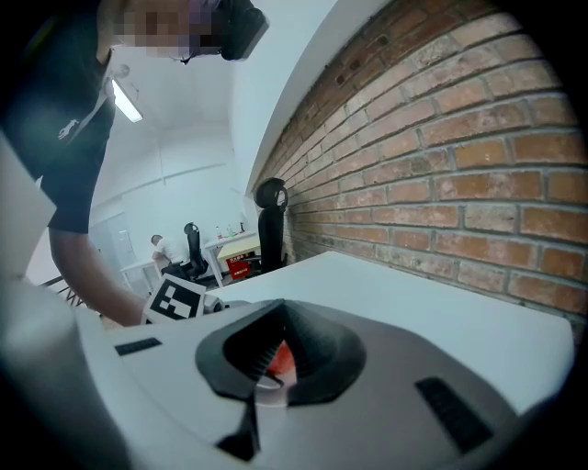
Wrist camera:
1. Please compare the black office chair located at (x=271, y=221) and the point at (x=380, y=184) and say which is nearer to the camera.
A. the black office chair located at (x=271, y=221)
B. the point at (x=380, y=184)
B
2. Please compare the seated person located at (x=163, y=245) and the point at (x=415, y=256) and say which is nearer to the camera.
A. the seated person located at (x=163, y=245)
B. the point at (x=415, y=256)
B
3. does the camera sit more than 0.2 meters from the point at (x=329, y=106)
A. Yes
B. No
A
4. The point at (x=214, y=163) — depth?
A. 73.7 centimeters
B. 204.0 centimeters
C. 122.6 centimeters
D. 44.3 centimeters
B
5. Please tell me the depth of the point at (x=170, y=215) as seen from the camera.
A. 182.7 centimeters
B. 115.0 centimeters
A
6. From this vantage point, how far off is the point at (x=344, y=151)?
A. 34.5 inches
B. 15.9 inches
B
